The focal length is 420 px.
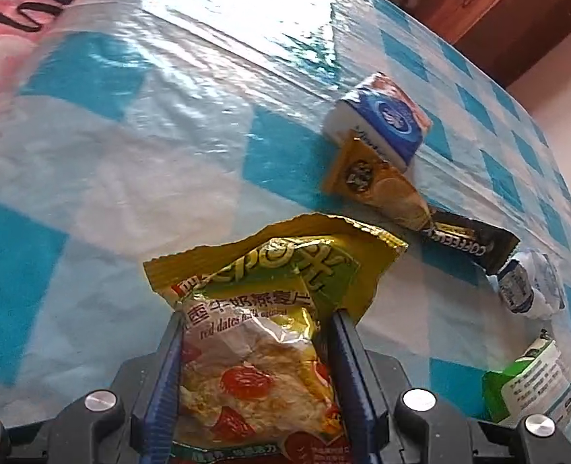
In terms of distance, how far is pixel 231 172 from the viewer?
0.182 metres

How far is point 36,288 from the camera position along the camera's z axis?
114mm

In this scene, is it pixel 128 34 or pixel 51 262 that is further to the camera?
pixel 128 34

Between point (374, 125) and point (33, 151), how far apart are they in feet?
0.557

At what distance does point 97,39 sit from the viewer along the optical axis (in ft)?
0.588

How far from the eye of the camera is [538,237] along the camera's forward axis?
1.161 ft

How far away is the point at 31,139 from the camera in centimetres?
13.6

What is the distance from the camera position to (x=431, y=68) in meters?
0.409

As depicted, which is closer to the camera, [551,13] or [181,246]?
[181,246]

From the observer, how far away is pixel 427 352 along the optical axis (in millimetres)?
195

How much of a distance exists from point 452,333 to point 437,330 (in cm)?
1.3

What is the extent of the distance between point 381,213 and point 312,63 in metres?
0.123

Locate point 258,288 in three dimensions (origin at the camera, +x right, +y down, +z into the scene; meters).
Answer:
(-0.008, 0.016, 0.115)

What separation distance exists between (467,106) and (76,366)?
1.437 ft

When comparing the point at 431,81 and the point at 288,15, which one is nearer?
the point at 288,15

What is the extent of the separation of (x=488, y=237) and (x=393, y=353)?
11.2cm

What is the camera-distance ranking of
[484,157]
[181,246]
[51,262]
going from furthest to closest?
[484,157] > [181,246] > [51,262]

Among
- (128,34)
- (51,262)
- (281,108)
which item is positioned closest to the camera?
(51,262)

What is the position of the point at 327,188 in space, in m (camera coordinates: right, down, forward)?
(0.020, -0.021, 0.199)

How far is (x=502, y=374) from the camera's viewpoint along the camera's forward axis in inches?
7.74

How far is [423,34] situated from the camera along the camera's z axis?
46.6 cm

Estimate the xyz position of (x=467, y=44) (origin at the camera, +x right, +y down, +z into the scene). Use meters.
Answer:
(0.740, -0.738, 1.420)

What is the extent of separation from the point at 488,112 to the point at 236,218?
16.15 inches
